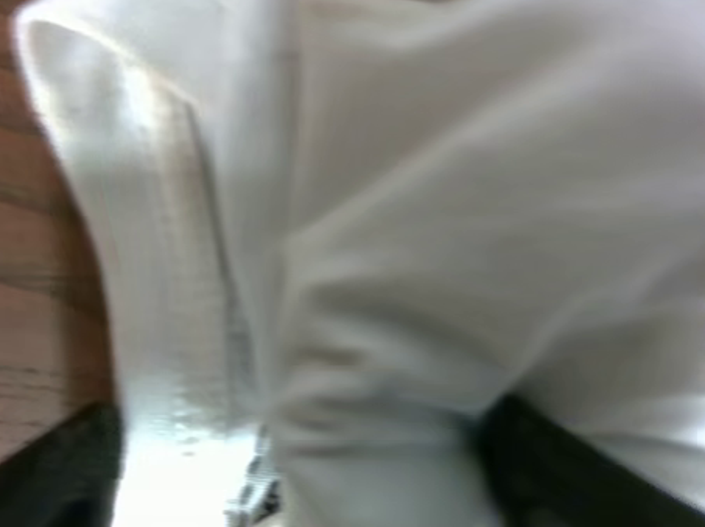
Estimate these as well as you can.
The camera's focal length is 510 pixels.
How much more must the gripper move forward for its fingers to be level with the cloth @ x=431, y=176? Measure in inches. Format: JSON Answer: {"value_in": 0.4}
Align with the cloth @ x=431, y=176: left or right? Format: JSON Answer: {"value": "right"}
